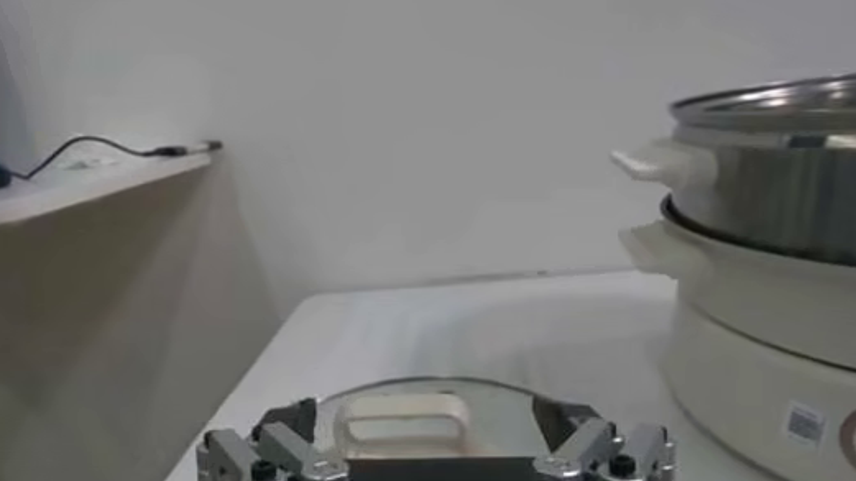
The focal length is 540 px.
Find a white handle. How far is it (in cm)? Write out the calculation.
Pixel: (661, 253)
Opposite edges: (651, 271), (675, 237)
Span in pixels = √((675 − 651)² + (271 − 237)²) = 42 px
Physical span ≈ 2.7 cm
Depth = focal length × physical span / span in pixels = 540 × 2.7 / 42 = 34.7 cm
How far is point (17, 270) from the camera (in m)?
0.804
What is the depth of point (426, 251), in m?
0.719
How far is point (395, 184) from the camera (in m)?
0.695
